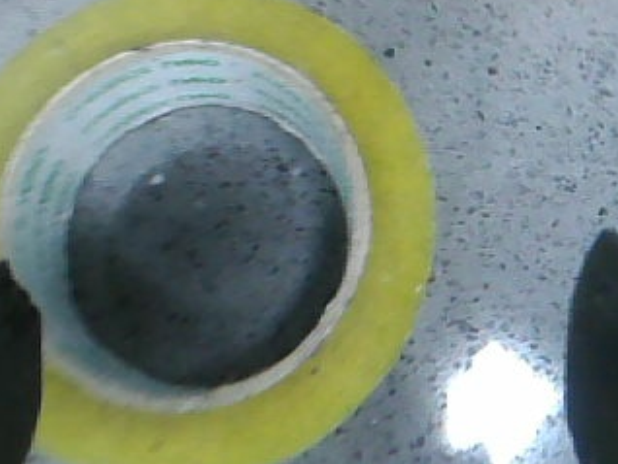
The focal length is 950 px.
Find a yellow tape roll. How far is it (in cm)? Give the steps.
Location: (142, 55)
Endpoints: (66, 21), (322, 436)
Apparent size = sqrt((322 - 66)^2 + (436 - 21)^2) = 488 px
Actual size: about 11.0 cm
Depth = focal length * actual size / apparent size = 950 * 11.0 / 488 = 21.4 cm
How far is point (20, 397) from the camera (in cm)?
10.0
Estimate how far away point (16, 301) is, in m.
0.102
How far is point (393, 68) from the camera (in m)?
0.270
